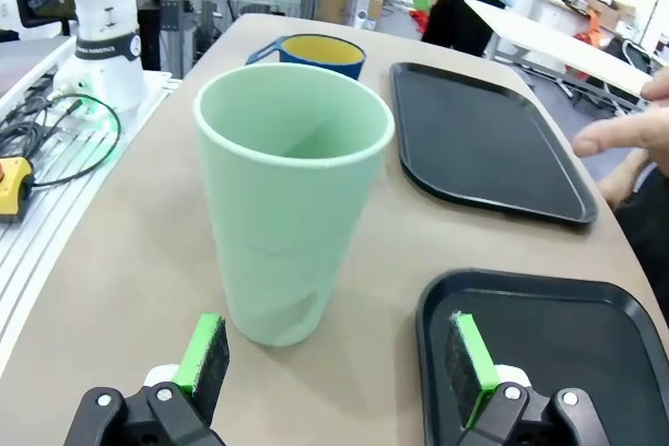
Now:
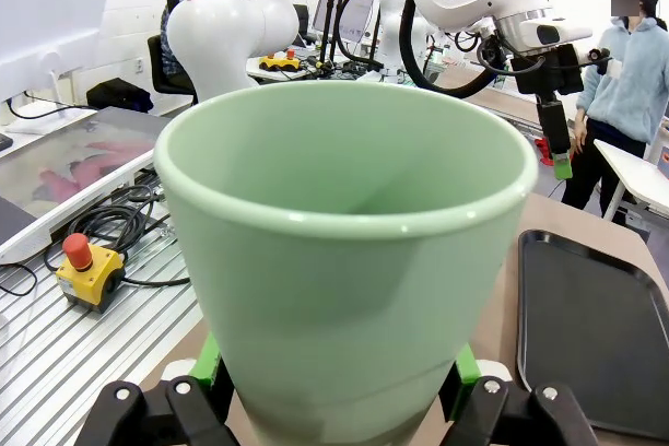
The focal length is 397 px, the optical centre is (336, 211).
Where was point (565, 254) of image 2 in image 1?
[438, 81]
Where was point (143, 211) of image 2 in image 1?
[38, 121]
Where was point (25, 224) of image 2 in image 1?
out of view
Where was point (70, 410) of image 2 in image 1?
[15, 318]
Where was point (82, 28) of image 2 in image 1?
out of view
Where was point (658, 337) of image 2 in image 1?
[540, 143]
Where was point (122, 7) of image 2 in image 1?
out of view
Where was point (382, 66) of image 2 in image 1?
out of view
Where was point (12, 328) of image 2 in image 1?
out of view
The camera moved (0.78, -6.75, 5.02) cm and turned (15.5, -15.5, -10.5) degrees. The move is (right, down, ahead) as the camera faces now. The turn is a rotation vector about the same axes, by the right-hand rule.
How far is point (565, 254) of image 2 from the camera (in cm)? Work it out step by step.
Match in image 1: (438, 81)
Lens distortion: too large to triangulate
Estimated depth ~ 53.1 cm
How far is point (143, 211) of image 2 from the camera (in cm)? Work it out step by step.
Match in image 1: (38, 121)
Lens distortion: too large to triangulate
Estimated depth ~ 64.1 cm
